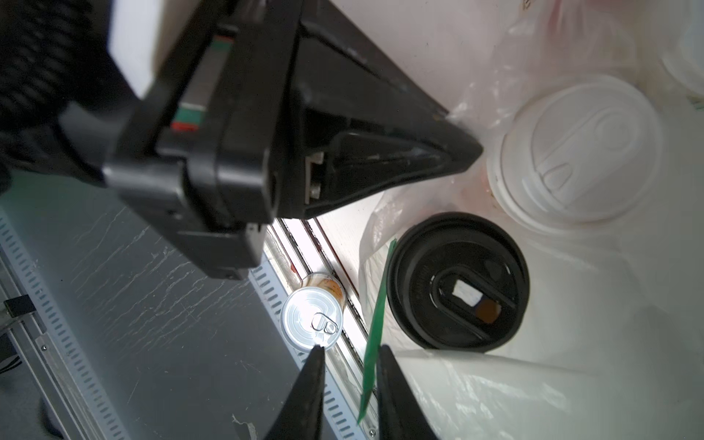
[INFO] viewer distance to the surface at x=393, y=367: 80 millimeters
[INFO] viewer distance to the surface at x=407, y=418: 62 millimeters
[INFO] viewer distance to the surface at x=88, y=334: 415 millimeters
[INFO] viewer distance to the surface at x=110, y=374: 416 millimeters
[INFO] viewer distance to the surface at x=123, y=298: 399 millimeters
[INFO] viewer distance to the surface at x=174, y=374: 398 millimeters
